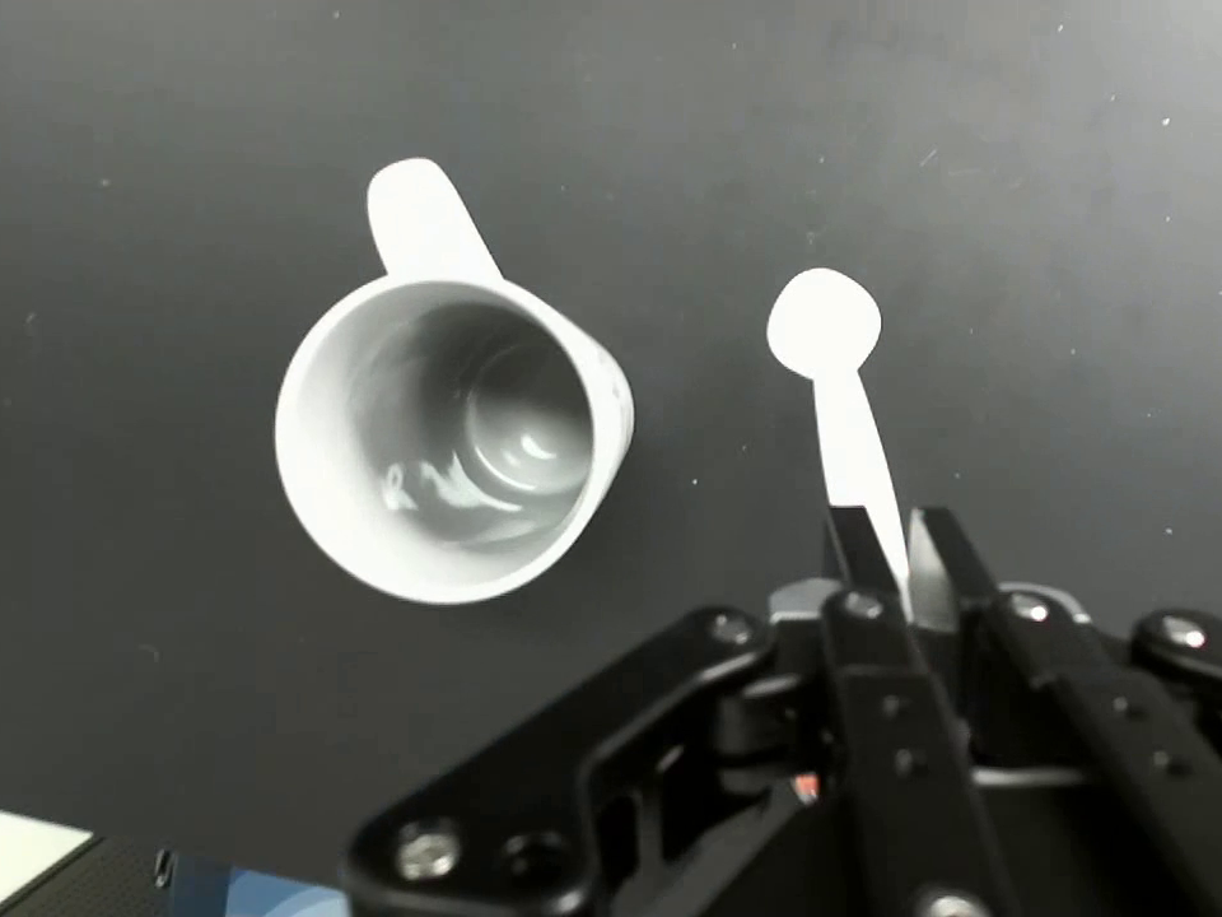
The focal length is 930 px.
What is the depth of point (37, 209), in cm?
36.3
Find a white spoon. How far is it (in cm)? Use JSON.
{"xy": [822, 329], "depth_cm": 28.3}
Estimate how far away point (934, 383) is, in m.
0.36
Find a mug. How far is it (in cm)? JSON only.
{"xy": [455, 403], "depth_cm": 35.4}
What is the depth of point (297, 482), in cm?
24.0
